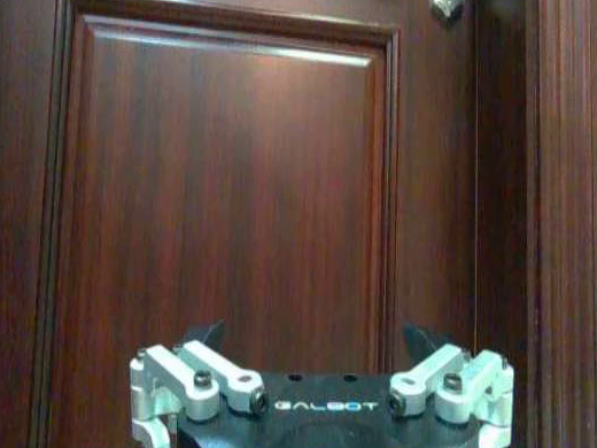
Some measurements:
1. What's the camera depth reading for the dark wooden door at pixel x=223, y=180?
Around 19.3in.
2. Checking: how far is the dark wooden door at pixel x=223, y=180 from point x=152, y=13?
It's about 7.5in.
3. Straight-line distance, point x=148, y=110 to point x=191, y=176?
Roughly 3.3in.
